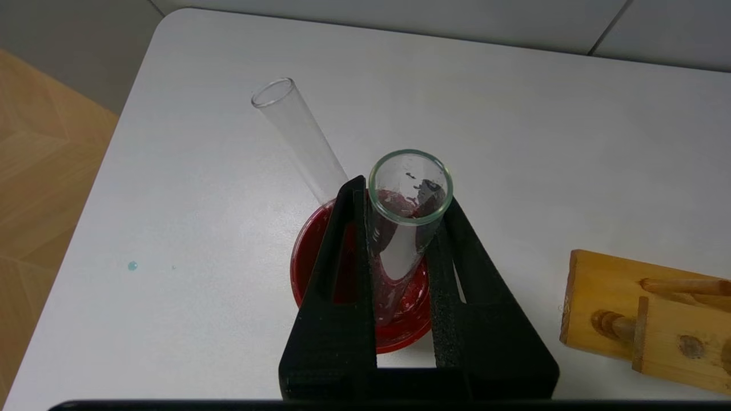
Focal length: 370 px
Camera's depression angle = 75 degrees
